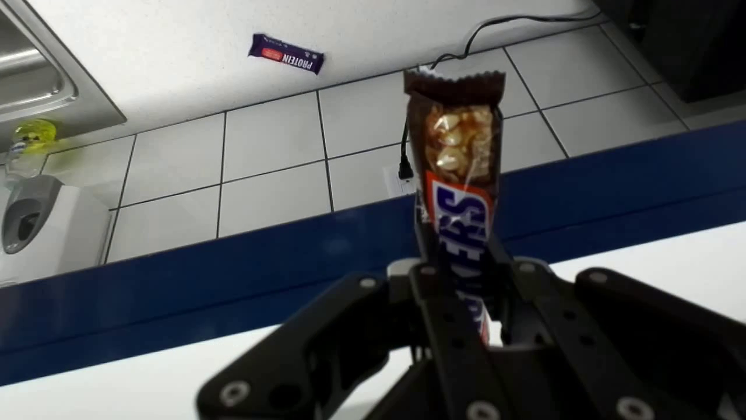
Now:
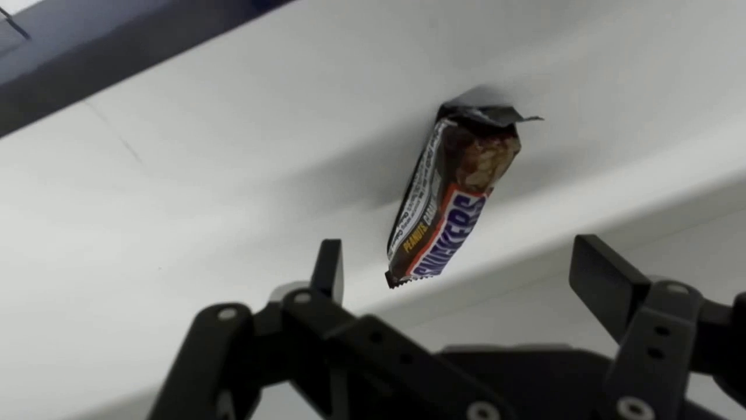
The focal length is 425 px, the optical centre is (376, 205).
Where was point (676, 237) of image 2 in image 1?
hidden
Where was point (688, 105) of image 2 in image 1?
hidden
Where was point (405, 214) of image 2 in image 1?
hidden
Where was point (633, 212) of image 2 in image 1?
hidden
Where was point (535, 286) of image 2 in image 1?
hidden
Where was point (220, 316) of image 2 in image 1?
on the gripper
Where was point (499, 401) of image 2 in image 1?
on the gripper
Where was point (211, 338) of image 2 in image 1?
on the gripper
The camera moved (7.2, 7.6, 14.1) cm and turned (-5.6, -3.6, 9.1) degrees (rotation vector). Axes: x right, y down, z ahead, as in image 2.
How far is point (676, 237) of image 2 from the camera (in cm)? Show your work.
In image 1: hidden, so can't triangulate
Depth by eye ≈ 36.7 cm
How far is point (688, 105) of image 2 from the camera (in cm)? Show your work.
In image 1: hidden, so can't triangulate
Depth by eye ≈ 20.8 cm
